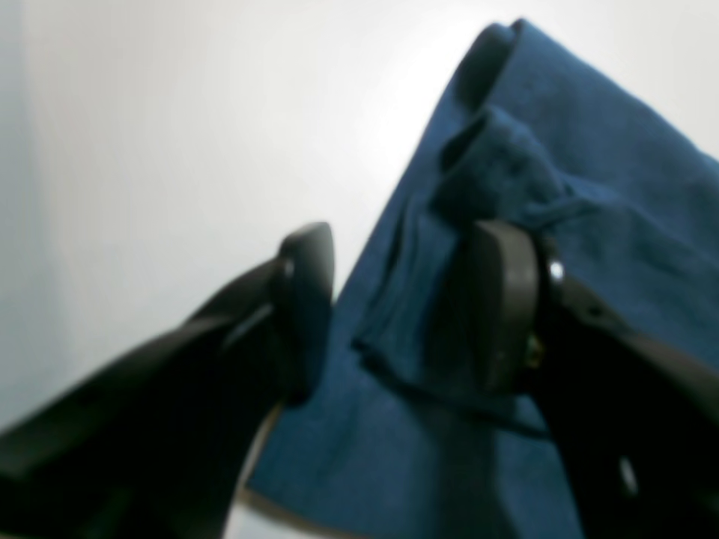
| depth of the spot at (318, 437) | 0.107m |
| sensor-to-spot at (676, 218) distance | 0.124m |
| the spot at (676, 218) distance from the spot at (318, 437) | 0.132m |
